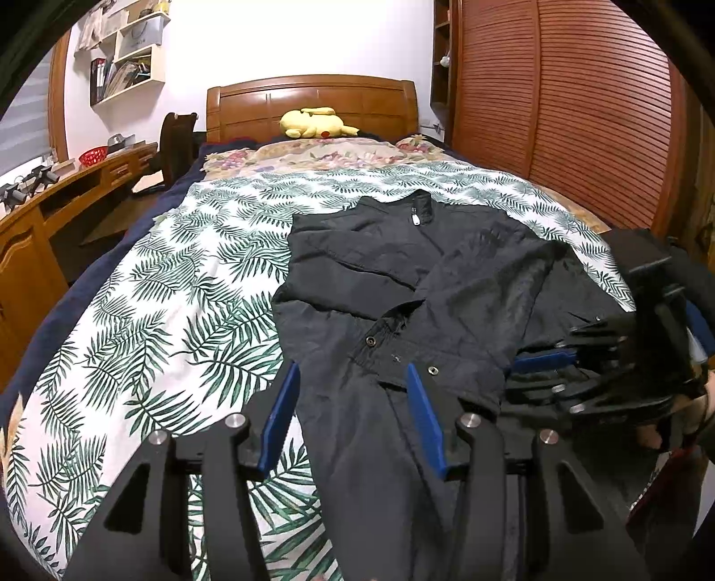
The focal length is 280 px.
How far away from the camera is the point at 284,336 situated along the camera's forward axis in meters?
0.284

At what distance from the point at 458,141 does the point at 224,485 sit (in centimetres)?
185.9

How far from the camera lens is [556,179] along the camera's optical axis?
0.836 meters

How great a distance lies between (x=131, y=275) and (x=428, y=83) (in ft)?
7.257

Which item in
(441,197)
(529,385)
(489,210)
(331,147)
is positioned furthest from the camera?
(331,147)

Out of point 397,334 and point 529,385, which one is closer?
point 529,385

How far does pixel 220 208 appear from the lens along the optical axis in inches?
24.18

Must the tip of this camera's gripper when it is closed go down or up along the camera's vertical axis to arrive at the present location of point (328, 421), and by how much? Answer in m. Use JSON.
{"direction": "down", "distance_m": 0.055}

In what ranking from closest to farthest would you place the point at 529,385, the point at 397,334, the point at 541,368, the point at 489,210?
1. the point at 529,385
2. the point at 541,368
3. the point at 397,334
4. the point at 489,210

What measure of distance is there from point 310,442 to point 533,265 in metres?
0.405

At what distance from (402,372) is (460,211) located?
0.478 m

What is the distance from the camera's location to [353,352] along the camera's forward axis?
255mm

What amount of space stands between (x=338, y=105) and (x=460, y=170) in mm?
1078

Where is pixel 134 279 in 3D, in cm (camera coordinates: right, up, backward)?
(-39.7, 3.0, -37.6)

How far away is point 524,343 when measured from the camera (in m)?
0.248

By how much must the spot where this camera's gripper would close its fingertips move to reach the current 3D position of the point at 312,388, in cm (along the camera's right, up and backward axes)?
(-3.5, -4.1, -8.6)

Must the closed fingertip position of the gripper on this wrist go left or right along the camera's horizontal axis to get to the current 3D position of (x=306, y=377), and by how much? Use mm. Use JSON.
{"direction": "left", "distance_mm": 42}

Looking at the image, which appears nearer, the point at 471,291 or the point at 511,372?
the point at 511,372

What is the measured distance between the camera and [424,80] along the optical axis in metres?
1.552

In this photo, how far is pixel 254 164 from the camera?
111.8 cm

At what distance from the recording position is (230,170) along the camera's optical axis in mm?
1067

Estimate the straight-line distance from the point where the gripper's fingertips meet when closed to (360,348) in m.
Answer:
0.130

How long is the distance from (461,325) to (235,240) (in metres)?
0.419

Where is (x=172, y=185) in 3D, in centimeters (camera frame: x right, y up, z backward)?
(-80.4, 49.1, -94.0)

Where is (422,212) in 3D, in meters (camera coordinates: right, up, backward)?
(0.140, 0.175, -0.539)

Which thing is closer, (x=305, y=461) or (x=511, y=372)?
(x=305, y=461)

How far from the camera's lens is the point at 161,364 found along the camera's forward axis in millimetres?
236
